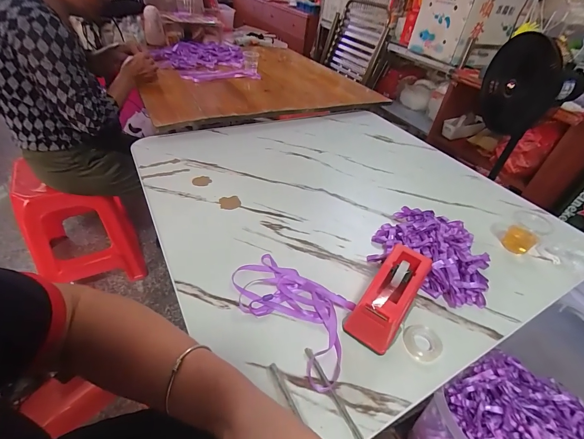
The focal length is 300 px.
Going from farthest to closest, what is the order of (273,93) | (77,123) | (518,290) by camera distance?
(273,93) > (77,123) > (518,290)

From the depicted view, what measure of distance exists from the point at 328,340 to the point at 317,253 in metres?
0.163

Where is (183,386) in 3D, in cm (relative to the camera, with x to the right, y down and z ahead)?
(-8.5, 13.1, 23.4)

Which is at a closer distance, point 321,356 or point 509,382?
point 321,356

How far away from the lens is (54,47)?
2.469 feet

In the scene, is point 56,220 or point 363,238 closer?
point 363,238

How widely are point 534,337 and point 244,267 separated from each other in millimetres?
1553

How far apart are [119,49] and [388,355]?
4.152 ft

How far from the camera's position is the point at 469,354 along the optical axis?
0.413 metres

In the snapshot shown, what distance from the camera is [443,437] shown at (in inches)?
22.45

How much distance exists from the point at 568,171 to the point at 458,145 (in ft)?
1.712

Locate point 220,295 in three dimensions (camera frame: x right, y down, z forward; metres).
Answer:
(-0.107, 0.113, 0.447)

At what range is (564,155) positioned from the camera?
1350 mm

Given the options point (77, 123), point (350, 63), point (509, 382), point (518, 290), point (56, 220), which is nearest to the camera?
point (518, 290)

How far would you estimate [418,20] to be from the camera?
1.782 meters

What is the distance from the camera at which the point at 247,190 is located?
2.189 feet

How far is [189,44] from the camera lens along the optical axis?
136.5 cm

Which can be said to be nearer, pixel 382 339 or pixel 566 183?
pixel 382 339

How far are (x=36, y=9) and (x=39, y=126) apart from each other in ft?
0.945

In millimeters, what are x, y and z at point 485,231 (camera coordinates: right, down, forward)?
(403, 26, 621)

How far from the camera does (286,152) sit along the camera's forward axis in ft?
2.687

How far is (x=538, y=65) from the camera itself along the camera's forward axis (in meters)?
1.041

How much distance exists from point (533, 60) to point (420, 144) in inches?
22.41
